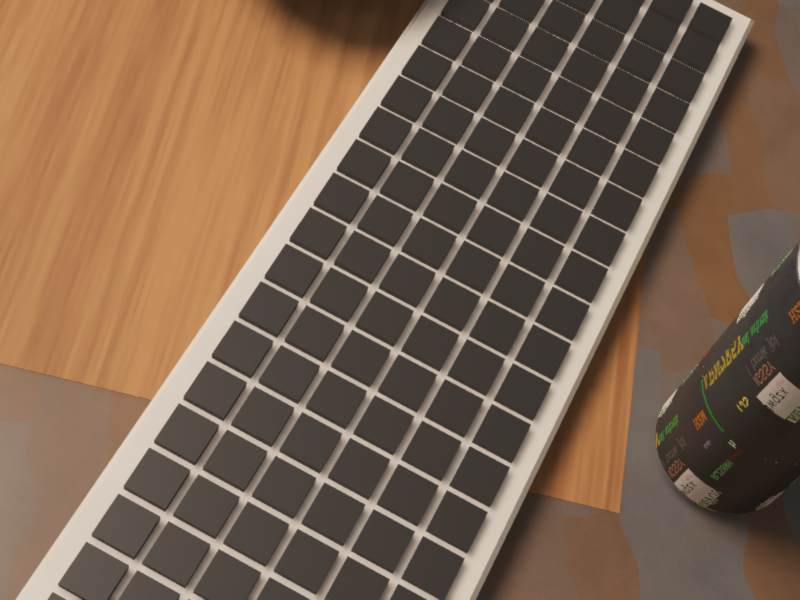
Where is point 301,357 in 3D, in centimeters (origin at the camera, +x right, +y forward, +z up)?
(-3.5, 47.8, -2.0)

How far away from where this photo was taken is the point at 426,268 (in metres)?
0.505

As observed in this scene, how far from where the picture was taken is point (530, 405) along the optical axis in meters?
0.484

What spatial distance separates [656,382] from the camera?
518 millimetres

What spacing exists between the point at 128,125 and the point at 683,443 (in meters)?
0.247

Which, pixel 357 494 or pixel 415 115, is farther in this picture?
pixel 415 115

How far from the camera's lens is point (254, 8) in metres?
0.573

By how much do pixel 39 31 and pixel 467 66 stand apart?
0.176 m

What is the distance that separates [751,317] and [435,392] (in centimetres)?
11.8

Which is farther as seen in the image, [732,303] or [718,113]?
[718,113]

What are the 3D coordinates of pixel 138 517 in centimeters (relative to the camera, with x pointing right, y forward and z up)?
(-8.6, 44.0, -7.1)

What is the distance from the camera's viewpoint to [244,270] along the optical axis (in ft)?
1.624

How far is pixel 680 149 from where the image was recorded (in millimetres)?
558

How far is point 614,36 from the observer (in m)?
0.578

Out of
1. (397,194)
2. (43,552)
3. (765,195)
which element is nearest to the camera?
(43,552)

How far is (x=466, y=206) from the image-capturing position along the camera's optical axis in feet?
1.711

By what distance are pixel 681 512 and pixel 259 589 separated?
16.0cm

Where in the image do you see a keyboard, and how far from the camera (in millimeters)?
(410, 315), 494 millimeters
